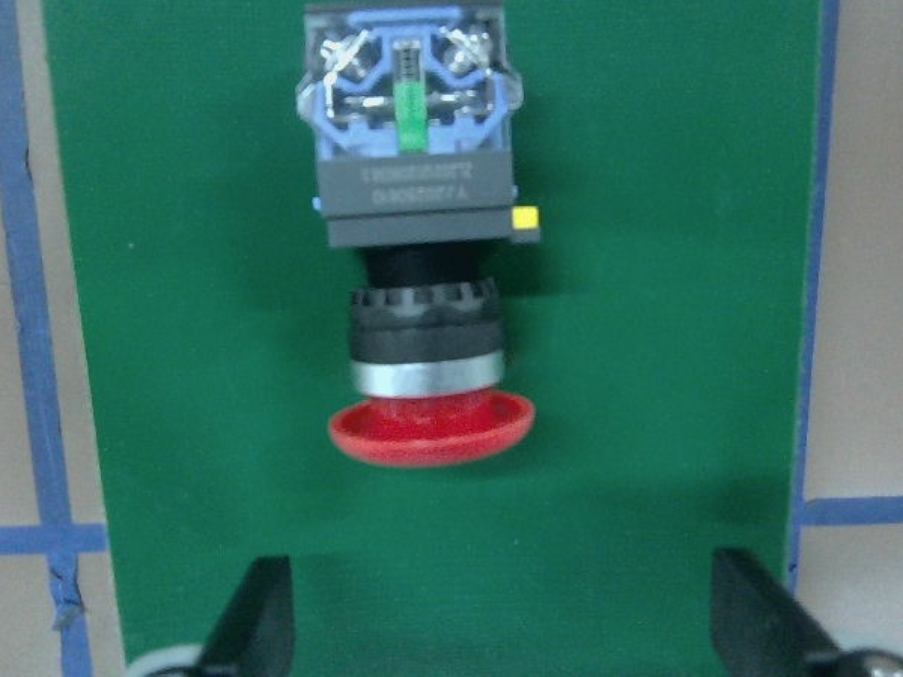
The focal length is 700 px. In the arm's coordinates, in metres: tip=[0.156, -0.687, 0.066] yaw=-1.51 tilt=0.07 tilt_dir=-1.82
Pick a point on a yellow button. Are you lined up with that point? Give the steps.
Yellow button: at (524, 214)
Going straight down, the gripper lands at: (497, 567)
Error right in the picture ≈ 0.004 m
Error up in the picture ≈ 0.080 m
Picture right, in the arm's axes = (cos(yaw), sin(yaw)) = (cos(-1.51), sin(-1.51)) = (0.061, -0.998)
Picture up, in the arm's axes = (-sin(yaw), cos(yaw)) = (0.998, 0.061)
Move = error right * picture right + error up * picture up = 0.004 * (0.061, -0.998) + 0.080 * (0.998, 0.061) = (0.080, 0.001) m
New position = tip + move = (0.156, -0.687) + (0.080, 0.001) = (0.236, -0.686) m
Distance to move = sqrt(0.080^2 + 0.001^2) = 0.080 m
Lined up (within 0.02 m)? 0.080 >= 0.02, so no
